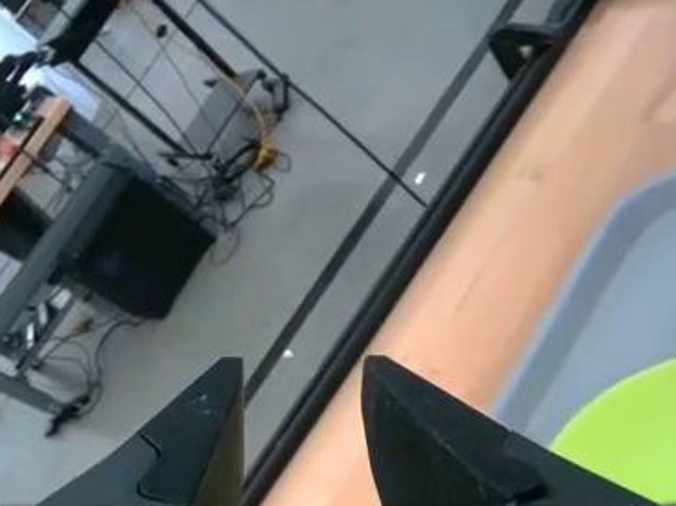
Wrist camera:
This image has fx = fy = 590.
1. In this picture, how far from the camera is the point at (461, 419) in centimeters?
Close to 8cm.
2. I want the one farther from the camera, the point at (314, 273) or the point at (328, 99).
The point at (328, 99) is deeper.
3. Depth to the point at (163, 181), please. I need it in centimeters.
The point at (163, 181) sits about 265cm away.
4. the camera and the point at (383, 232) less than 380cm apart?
yes
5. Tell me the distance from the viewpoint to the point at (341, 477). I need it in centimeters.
Approximately 50cm.
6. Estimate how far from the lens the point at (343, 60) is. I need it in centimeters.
Close to 288cm.
